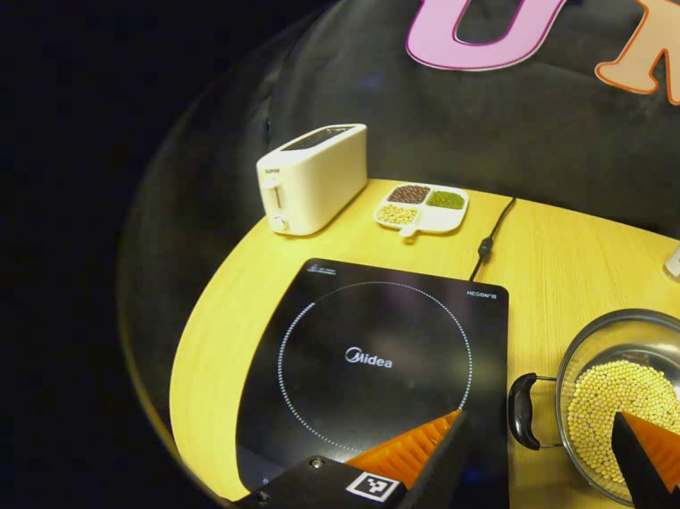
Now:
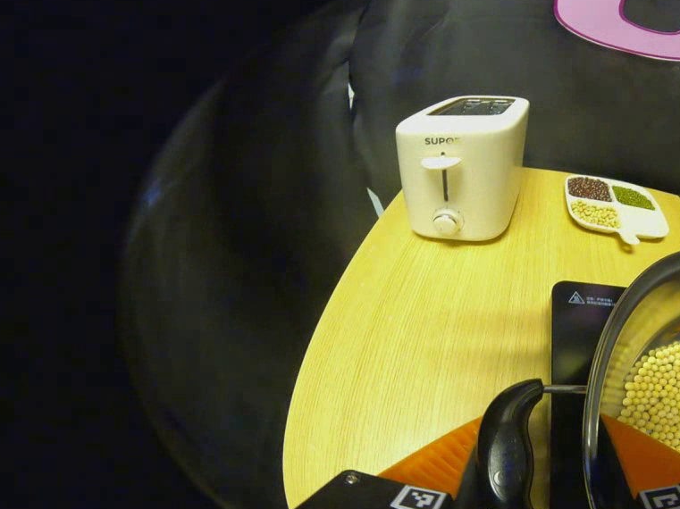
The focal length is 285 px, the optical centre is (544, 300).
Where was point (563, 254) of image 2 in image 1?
[354, 244]
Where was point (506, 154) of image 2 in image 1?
[313, 176]
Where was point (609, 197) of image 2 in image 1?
[421, 201]
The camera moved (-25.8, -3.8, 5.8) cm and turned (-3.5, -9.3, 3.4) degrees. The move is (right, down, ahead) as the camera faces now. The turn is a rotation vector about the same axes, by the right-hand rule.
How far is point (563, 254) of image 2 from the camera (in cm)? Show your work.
Match in image 1: (354, 244)
Lens distortion: too large to triangulate
Estimated depth ≈ 32.9 cm
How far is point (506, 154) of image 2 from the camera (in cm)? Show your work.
Match in image 1: (313, 176)
Lens distortion: too large to triangulate
Estimated depth ≈ 24.4 cm
